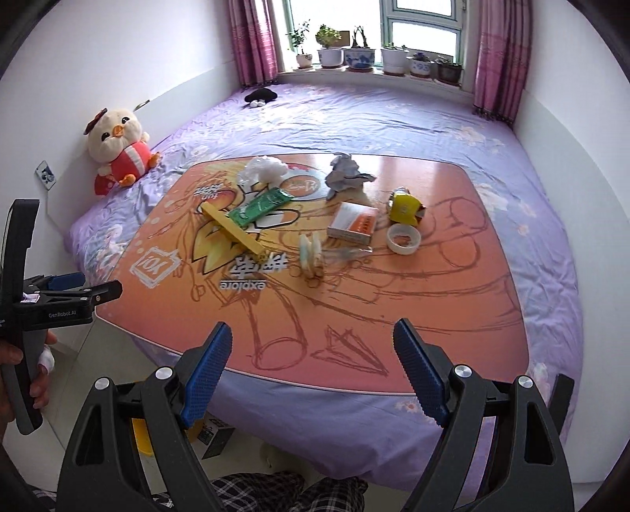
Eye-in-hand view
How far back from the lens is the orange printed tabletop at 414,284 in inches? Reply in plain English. From where the picture was taken, the orange printed tabletop at 414,284 is about 9.3 in away.
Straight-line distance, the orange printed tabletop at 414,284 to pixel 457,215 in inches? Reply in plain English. Measured in 3D, the distance from the orange printed tabletop at 414,284 to pixel 457,215 is 5.6 in.
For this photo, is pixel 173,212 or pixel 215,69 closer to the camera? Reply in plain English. Pixel 173,212 and pixel 215,69 differ in depth, and the closer of them is pixel 173,212.
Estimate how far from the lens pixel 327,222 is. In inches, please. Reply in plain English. From the lens, pixel 327,222 is about 12.0 in away.
